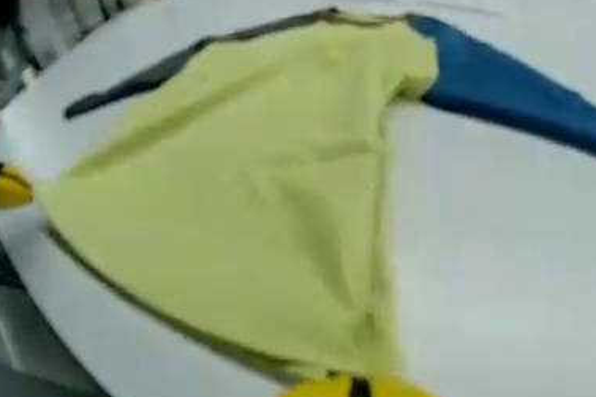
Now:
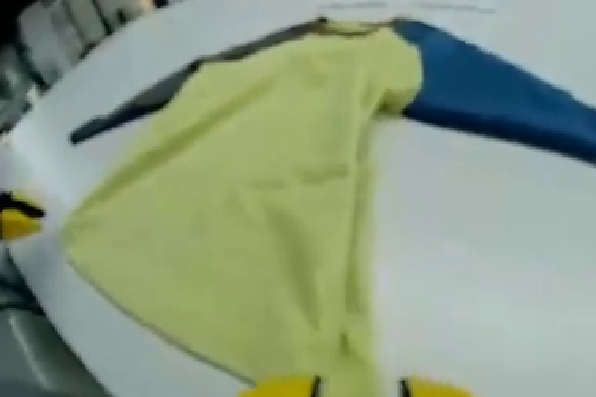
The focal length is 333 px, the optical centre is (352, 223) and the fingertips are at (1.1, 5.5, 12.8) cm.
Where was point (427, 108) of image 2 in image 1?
[446, 96]
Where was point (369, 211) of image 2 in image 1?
[387, 191]
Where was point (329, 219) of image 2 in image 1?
[350, 194]
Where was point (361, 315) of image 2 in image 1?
[384, 295]
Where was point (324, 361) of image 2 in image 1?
[347, 343]
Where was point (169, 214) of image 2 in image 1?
[170, 187]
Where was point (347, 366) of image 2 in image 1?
[371, 348]
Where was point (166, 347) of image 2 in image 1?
[158, 327]
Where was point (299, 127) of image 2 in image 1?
[313, 106]
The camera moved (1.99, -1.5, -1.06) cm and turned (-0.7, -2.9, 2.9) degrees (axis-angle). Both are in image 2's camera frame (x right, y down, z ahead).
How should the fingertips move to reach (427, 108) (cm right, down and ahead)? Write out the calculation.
Same point in image 1: (446, 96)
Lens distortion: too large to triangulate
Depth ~ 24.5 cm
Right of the camera ~ 5.9 cm
Down from the camera ~ -9.0 cm
Offset = (right, down, depth) - fingertips = (5.9, -9.0, 24.5) - (1.1, 5.5, 12.8) = (4.8, -14.5, 11.7) cm
Between the fingers? no
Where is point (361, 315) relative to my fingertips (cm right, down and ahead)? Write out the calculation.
Same point in image 1: (384, 295)
Lens distortion: small
Corrected for the turn = (384, 295) rotated by (0.7, 2.9, -2.9) degrees = (405, 289)
Disparity in x = 405 - 361 = 44 px
Pixels from centre = 405 - 352 = 53 px
Depth = (focal length * move right - pixels from centre * move ahead) / disparity = (333 * 1.99 - 53 * (-1.06)) / 44 = (662.67 - (-56.18)) / 44 = 718.85 / 44 = 16.3 cm
Right of the camera = (x - centre x) * depth / focal length = (361 - 352) * 16.3 / 333 = 0.4 cm
Down from the camera = (y - centre y) * depth / focal length = (315 - 223) * 16.3 / 333 = 4.5 cm
Offset = (right, down, depth) - fingertips = (0.4, 4.5, 16.3) - (1.1, 5.5, 12.8) = (-0.7, -1.0, 3.5) cm
Between the fingers? no
